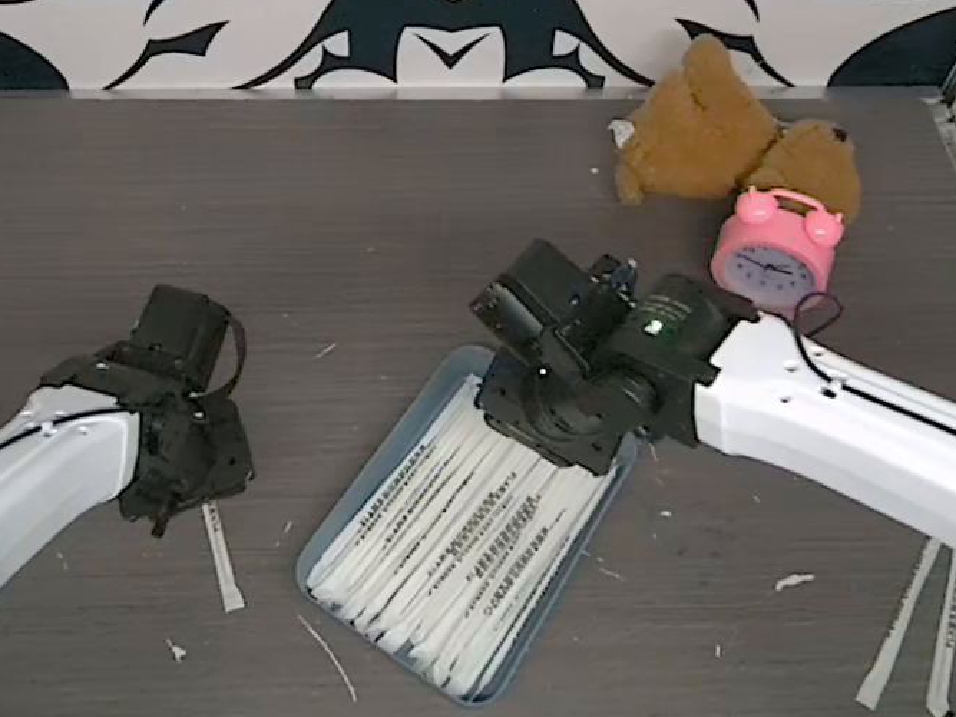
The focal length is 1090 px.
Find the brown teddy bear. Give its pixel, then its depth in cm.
(707, 131), 107.9 cm
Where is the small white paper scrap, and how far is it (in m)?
(334, 657), 0.850 m
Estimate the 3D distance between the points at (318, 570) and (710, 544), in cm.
32.6
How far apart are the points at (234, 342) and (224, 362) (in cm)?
1.6
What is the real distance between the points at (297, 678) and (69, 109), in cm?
71.1
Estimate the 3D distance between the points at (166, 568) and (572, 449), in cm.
37.1
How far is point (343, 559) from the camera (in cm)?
88.9
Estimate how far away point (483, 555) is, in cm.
89.1
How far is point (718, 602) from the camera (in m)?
0.883
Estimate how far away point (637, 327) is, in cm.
59.0
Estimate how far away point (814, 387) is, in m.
0.530
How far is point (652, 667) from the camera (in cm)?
85.0
